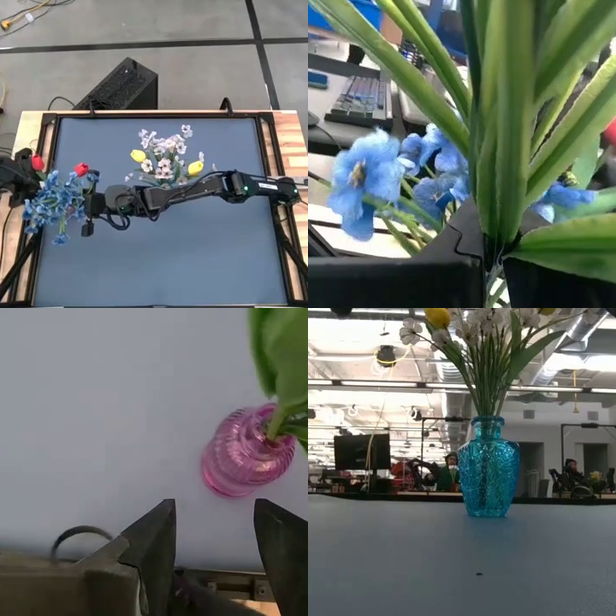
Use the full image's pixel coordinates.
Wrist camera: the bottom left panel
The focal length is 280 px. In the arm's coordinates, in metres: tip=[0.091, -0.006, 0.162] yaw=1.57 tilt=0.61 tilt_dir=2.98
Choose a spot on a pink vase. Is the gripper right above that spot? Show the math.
Pink vase: at (245, 462)
Spot straight below the gripper: (184, 526)
Error right in the picture ≈ 0.037 m
Error up in the picture ≈ 0.041 m
Picture right, in the arm's axes = (cos(yaw), sin(yaw)) = (cos(1.57), sin(1.57)) = (0.001, 1.000)
Picture up, in the arm's axes = (-sin(yaw), cos(yaw)) = (-1.000, 0.001)
Move = error right × picture right + error up × picture up = 0.037 × (0.001, 1.000) + 0.041 × (-1.000, 0.001) = (-0.041, 0.037) m
Target = tip + move = (0.091, -0.006) + (-0.041, 0.037) = (0.050, 0.031) m
Length of the move = √((-0.041)² + 0.037²) = 0.055 m
Lined up (within 0.02 m)? 0.055 ≥ 0.02, so no
